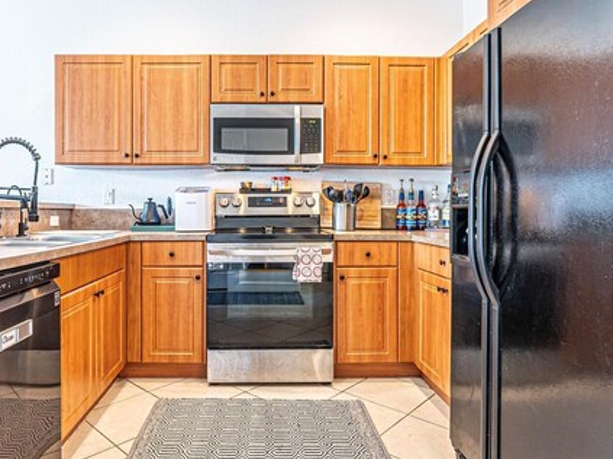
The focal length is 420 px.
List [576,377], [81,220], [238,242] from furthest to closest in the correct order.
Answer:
[81,220]
[238,242]
[576,377]

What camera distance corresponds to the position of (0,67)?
2847mm

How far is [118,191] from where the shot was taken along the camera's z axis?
301 cm

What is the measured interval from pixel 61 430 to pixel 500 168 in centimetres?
181

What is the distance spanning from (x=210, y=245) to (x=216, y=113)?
35.4 inches

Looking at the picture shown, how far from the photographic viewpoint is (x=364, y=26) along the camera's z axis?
123 inches

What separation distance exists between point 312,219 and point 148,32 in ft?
6.03

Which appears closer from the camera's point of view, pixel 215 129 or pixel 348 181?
pixel 215 129

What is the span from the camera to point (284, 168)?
3.05 metres

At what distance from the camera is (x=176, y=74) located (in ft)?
8.75

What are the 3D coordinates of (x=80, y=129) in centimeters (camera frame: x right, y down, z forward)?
(-151, -67, 263)

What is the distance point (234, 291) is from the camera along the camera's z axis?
2428 mm

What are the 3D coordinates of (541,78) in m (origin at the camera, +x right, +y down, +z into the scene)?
(0.60, -0.39, 1.14)

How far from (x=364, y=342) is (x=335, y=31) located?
222 centimetres

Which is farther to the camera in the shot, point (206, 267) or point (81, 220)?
point (81, 220)

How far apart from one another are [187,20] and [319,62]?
1073 mm

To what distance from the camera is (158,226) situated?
110 inches

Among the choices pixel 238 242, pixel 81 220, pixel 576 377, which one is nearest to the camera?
pixel 576 377

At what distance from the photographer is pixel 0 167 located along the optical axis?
113 inches

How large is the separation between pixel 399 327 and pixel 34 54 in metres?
3.20

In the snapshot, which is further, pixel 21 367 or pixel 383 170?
pixel 383 170

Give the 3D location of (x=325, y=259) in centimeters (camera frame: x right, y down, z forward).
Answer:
(10, 17, 249)

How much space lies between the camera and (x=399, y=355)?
261cm
